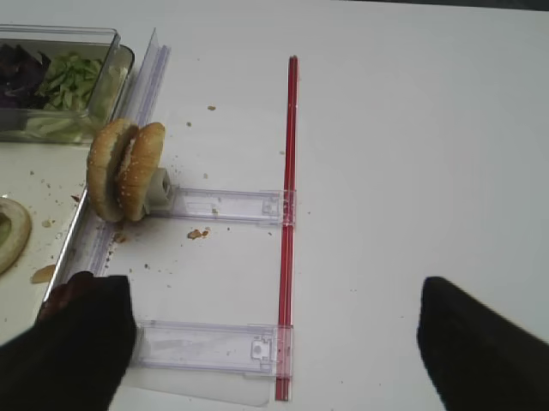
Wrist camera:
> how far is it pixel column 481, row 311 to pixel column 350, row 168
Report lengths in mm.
342
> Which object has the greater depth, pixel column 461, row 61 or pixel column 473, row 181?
pixel column 461, row 61
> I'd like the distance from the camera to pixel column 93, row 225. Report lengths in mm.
383
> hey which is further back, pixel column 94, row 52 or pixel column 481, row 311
pixel column 94, row 52
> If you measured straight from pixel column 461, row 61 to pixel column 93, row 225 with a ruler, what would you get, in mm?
475
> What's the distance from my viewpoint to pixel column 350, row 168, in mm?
433
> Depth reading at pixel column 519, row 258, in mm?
380
